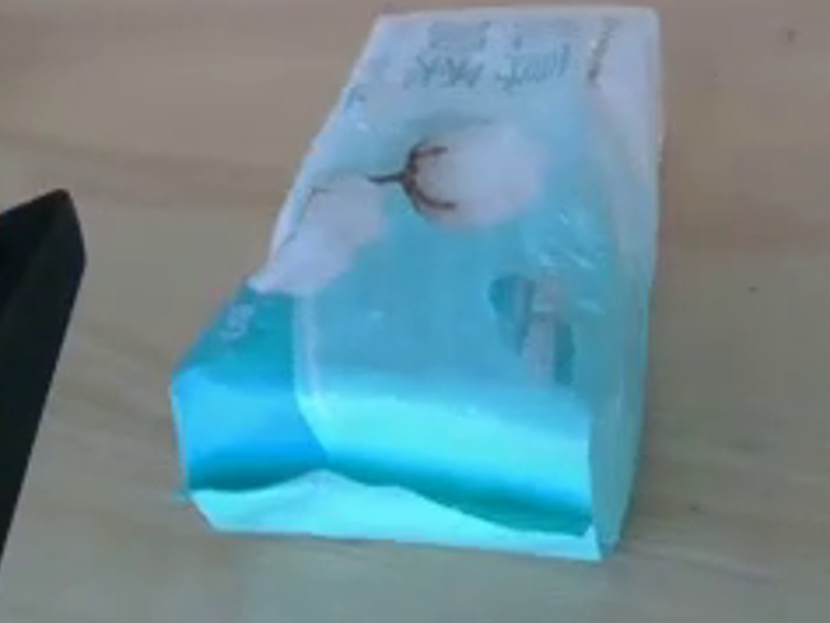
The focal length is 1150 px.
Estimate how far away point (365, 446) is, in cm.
27.3
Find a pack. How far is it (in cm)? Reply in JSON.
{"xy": [450, 292], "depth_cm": 28.7}
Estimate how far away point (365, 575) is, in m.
0.30
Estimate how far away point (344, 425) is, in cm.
27.2
